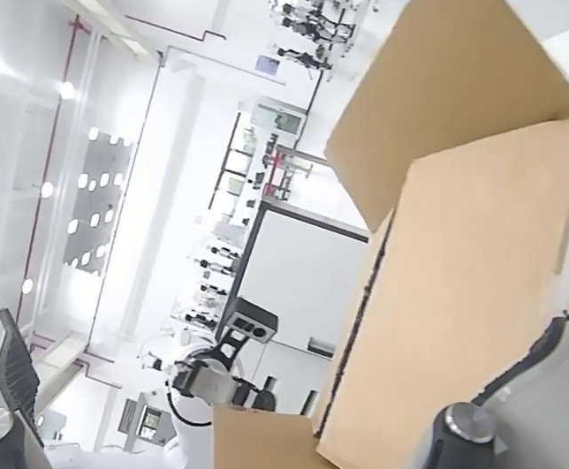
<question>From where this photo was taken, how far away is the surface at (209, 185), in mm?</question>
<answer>5880 mm</answer>
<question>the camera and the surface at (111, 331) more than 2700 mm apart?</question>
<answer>Yes</answer>
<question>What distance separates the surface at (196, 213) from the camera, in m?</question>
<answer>5.905 m</answer>
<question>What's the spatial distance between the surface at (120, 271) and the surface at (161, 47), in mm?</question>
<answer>3114 mm</answer>
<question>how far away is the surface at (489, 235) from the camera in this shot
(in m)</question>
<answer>0.281 m</answer>
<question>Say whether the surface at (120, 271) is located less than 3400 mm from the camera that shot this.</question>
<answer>No</answer>
